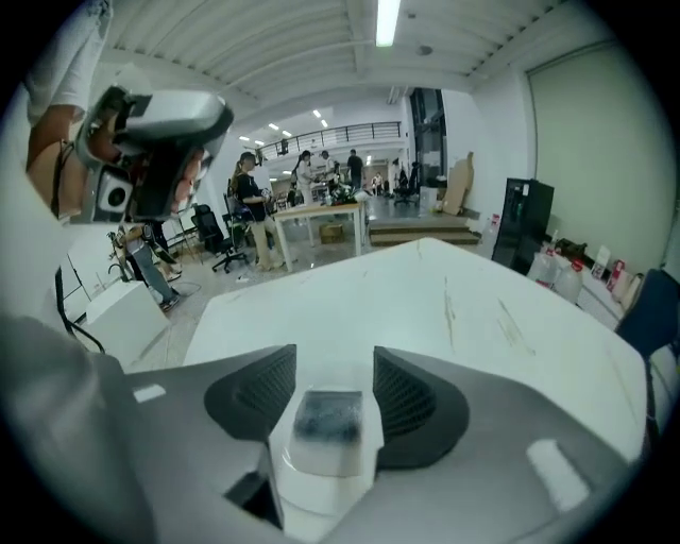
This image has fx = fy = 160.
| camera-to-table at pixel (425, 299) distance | 0.29 metres. |
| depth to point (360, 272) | 0.39 metres. |
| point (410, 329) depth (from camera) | 0.23 metres. |
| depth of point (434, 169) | 4.16 metres. |
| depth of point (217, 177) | 3.11 metres. |
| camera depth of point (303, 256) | 2.76 metres. |
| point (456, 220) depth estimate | 2.63 metres. |
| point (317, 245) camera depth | 3.12 metres. |
